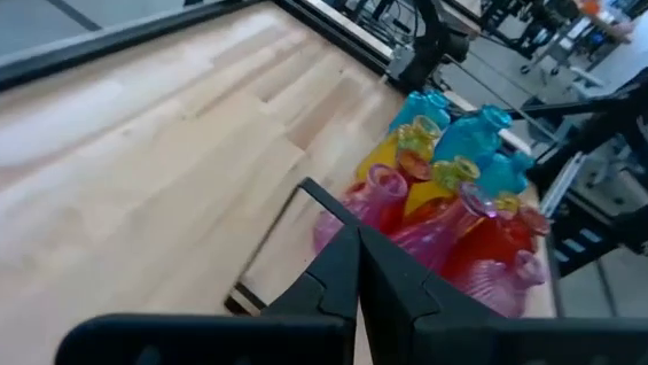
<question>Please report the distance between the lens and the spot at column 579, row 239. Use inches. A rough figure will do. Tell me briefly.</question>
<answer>Roughly 35 inches.</answer>
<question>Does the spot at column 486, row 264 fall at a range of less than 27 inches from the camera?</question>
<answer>yes</answer>
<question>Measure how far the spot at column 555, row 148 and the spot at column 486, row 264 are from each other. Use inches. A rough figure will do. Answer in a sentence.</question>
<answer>It's about 24 inches.</answer>
